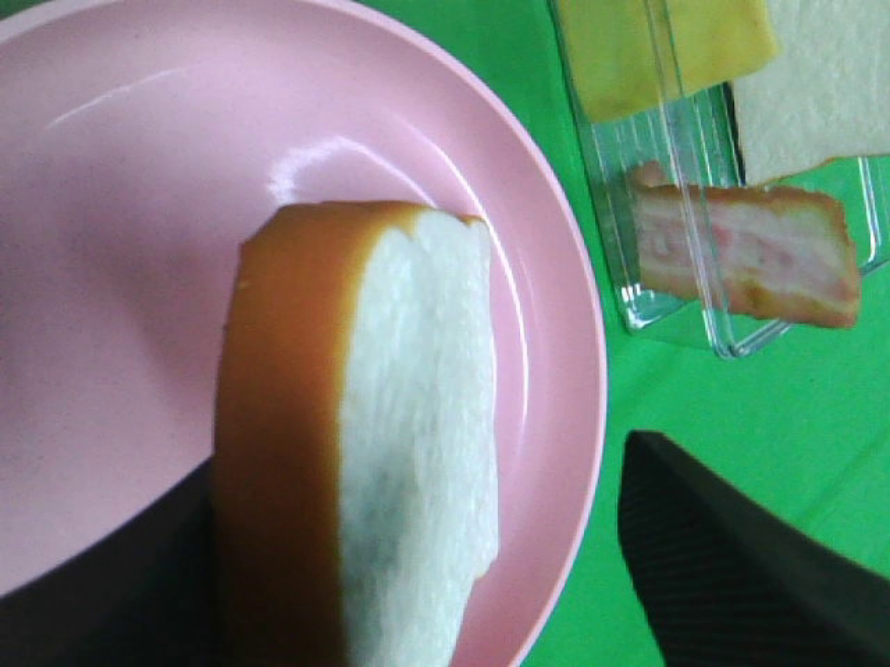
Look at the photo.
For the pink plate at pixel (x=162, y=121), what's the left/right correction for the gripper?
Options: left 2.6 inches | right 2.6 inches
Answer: left 2.6 inches
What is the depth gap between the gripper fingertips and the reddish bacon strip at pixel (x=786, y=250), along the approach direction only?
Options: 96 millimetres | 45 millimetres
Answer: 96 millimetres
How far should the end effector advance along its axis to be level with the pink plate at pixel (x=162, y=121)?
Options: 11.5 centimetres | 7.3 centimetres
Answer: 7.3 centimetres
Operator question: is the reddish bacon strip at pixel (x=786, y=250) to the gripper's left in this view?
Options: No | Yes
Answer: No
